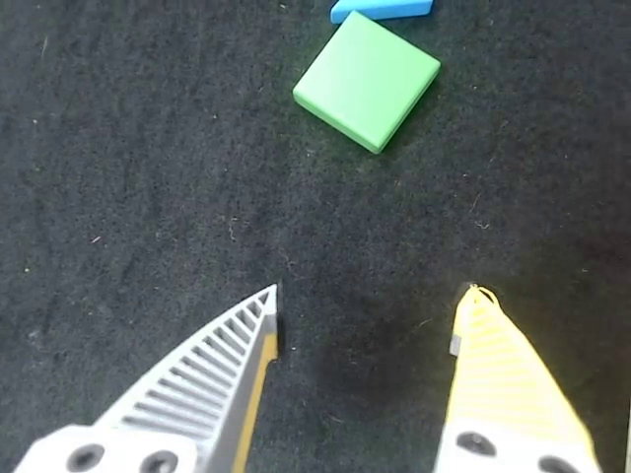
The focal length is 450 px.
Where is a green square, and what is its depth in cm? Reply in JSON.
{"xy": [367, 80], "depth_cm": 14.8}
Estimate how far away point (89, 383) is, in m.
0.153
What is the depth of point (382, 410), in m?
0.140
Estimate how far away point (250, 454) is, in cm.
14.4
